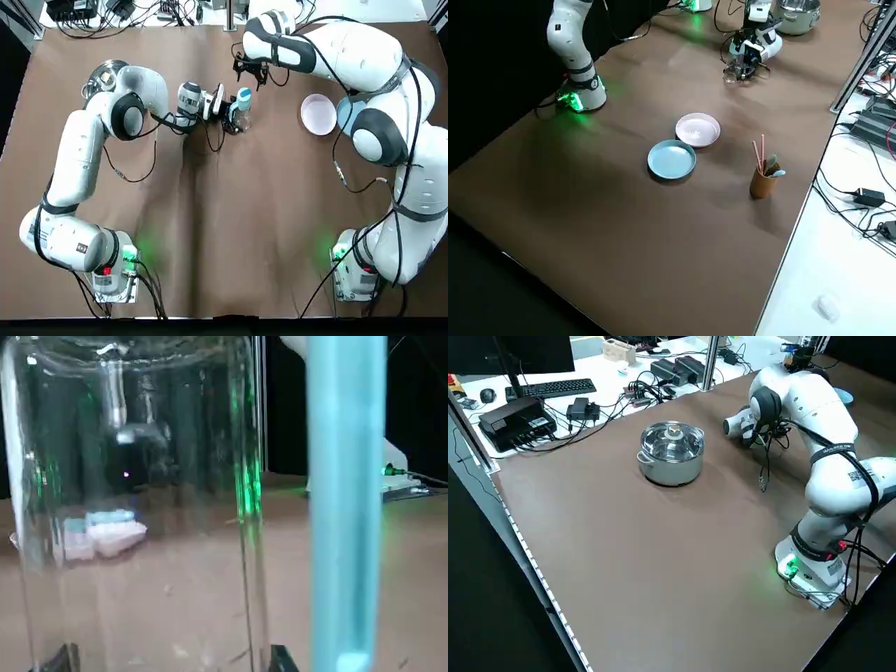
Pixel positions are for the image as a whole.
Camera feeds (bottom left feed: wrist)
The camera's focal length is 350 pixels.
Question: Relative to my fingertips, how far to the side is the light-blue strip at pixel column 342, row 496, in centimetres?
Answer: Right 4.8 cm

